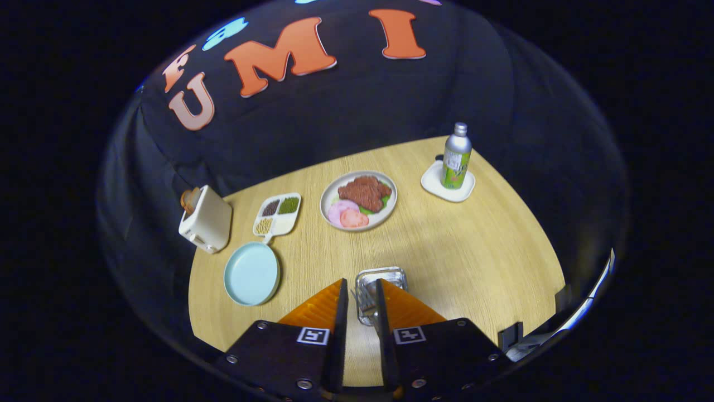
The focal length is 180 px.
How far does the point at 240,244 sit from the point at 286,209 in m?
0.227

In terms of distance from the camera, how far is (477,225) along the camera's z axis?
1.234 feet

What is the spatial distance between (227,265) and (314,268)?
0.292m

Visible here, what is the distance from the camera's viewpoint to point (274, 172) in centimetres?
80.6

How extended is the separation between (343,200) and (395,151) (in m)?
0.309

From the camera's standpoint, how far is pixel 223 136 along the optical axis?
581 mm

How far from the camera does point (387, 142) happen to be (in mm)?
677

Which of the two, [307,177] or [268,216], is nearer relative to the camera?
[268,216]

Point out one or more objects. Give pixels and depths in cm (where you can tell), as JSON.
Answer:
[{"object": "metal bottle", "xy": [457, 156], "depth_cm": 36.5}, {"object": "small divided dish", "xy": [277, 214], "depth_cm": 53.9}, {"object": "wire cutlery holder", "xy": [370, 278]}, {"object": "pale blue plate", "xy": [252, 273], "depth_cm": 41.5}, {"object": "cream toaster", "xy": [206, 220], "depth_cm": 43.7}, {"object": "wooden table", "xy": [474, 251], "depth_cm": 34.0}]

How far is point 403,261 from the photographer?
37.0cm

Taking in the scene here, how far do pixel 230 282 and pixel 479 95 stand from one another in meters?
1.140

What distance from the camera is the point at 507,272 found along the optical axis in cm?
28.1

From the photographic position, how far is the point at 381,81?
0.458m

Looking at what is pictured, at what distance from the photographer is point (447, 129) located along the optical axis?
62.0 cm

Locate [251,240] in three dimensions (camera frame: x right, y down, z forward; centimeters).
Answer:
(-36.0, 12.0, 51.5)

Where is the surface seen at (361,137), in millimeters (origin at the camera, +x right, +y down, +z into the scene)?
(0, -313, 659)

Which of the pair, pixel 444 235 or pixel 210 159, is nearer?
pixel 444 235
